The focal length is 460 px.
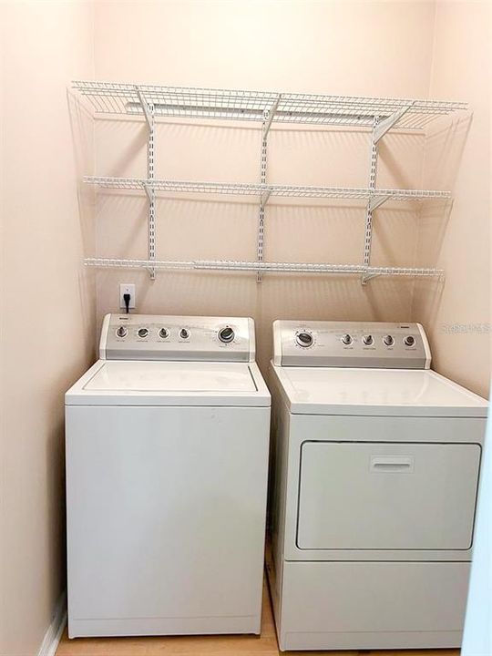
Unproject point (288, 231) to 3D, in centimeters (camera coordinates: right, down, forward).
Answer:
(20, -45, 212)

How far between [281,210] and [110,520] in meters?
1.46

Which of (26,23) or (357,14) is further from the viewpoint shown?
(357,14)

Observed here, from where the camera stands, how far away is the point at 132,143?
2016mm

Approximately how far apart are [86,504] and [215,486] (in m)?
0.42

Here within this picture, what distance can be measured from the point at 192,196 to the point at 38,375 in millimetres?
1085

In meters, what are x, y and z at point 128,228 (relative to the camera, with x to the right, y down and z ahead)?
(-0.53, -0.45, 2.06)

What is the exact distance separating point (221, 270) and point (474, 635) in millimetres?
1731

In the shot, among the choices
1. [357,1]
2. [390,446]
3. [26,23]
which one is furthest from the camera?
[357,1]

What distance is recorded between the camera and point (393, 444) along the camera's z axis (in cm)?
145

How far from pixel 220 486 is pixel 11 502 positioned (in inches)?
23.7

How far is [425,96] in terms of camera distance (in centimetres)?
209

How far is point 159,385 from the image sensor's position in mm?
1524

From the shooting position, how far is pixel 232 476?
1.47 m

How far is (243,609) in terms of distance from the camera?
156cm

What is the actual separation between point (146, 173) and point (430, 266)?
4.38ft

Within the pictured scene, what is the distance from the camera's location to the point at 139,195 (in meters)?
2.05

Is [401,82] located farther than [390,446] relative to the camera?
Yes

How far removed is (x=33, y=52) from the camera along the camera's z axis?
49.7 inches

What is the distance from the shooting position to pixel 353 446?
145 cm

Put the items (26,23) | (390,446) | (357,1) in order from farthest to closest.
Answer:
(357,1)
(390,446)
(26,23)

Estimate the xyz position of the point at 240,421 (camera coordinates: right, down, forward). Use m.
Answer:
(-0.02, 0.30, 1.45)

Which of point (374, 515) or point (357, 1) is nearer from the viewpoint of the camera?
point (374, 515)
